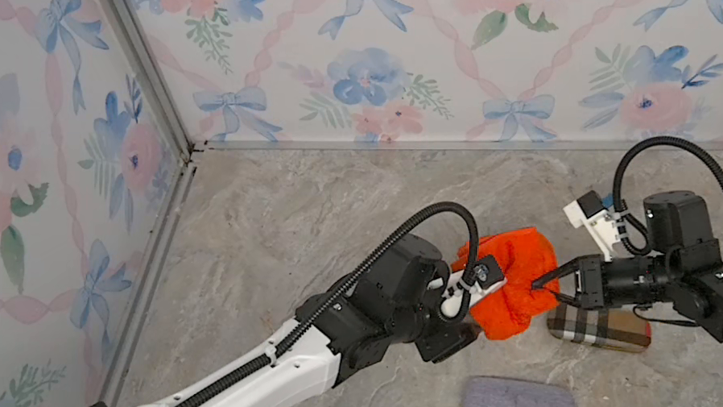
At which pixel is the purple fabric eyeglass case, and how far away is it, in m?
(510, 400), 0.865 m
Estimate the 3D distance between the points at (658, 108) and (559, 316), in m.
0.515
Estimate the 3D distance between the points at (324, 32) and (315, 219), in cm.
33.8
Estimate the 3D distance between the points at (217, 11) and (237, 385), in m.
0.765
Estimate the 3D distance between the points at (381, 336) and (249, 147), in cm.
75.9
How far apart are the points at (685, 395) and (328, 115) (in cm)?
81.8
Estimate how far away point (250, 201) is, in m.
1.143
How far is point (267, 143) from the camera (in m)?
1.260
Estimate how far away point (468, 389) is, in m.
0.896
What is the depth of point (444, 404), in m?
0.898
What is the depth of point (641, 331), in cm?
93.8
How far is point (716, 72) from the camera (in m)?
1.136
